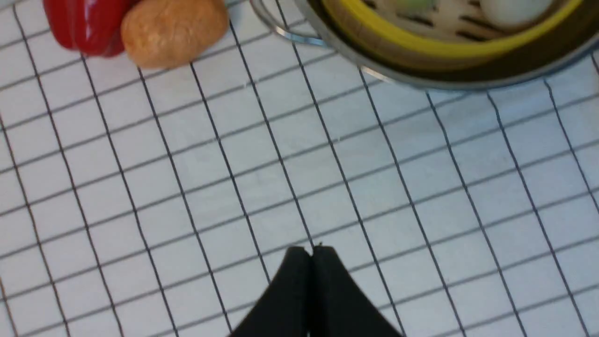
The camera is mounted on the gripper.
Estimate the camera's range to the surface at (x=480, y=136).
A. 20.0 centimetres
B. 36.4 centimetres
B
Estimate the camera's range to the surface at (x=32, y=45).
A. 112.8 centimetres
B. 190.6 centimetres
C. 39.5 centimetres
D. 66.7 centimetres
C
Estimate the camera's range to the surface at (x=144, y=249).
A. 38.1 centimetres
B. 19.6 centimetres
A
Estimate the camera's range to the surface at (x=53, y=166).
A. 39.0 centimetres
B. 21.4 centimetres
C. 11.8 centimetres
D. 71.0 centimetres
A
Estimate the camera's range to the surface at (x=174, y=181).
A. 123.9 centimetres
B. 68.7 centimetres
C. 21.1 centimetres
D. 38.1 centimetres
D
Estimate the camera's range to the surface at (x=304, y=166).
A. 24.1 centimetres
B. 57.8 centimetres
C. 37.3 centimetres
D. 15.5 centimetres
C
